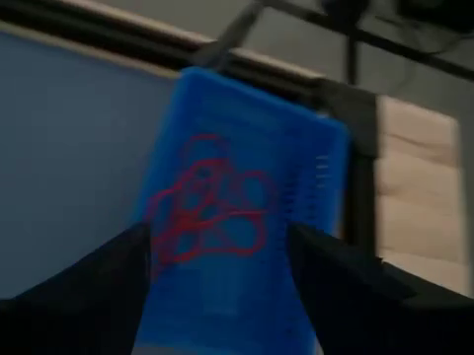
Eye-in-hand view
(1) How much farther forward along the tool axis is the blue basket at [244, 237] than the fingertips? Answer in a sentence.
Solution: The forward offset of the blue basket at [244, 237] from the gripper's fingertips along the tool axis is 11 centimeters.
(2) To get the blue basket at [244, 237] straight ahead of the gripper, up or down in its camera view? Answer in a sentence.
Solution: To point straight at the blue basket at [244, 237], the robot's hand shifts in its camera picture down.
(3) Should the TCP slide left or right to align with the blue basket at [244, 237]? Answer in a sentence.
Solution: In the photo, the blue basket at [244, 237] is found to the right of the gripper.
